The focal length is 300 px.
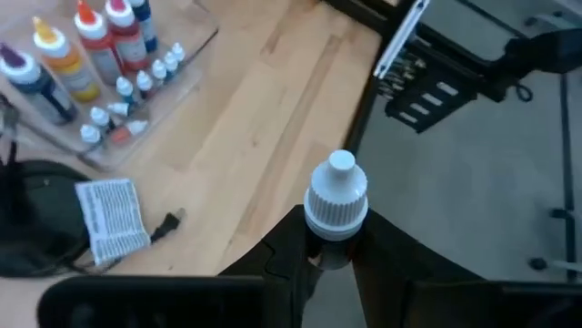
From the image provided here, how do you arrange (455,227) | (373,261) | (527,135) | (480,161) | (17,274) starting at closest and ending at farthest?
(373,261), (17,274), (455,227), (480,161), (527,135)

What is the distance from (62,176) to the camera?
1.105ft

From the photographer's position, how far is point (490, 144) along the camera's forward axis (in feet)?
5.772

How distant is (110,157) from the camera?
37.8 centimetres

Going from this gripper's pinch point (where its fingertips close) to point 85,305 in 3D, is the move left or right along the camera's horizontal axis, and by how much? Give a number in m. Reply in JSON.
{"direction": "left", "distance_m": 0.037}

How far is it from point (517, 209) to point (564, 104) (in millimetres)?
1085

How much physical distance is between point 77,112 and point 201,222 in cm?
21.7

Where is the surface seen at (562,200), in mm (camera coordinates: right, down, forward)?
(1630, 205, 1768)

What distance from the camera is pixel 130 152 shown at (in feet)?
1.268

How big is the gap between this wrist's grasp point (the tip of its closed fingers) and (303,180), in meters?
0.336

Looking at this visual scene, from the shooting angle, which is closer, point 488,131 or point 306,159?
point 306,159

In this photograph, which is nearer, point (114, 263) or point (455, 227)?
point (114, 263)

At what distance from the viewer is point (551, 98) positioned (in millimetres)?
2094

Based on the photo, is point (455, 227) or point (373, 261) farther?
point (455, 227)

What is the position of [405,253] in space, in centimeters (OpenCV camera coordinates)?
(2.6, 2.0, 6.8)

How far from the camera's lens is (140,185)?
1.238ft

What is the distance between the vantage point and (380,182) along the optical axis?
1.437 metres

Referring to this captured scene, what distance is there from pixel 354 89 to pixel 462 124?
4.953 feet

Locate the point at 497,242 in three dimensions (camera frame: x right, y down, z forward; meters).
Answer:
(1.064, 0.395, 1.520)

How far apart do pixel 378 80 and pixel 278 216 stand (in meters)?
0.328

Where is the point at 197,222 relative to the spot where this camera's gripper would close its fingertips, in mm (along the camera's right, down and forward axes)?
(-135, 53, 273)

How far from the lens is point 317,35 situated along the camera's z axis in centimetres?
55.2

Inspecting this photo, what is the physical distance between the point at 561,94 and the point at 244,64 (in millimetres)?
2667

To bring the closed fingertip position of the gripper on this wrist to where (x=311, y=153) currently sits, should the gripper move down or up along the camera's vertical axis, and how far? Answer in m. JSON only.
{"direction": "up", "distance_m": 0.040}

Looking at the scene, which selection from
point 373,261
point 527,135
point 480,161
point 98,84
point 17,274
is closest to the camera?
point 373,261

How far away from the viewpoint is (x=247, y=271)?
0.062 meters
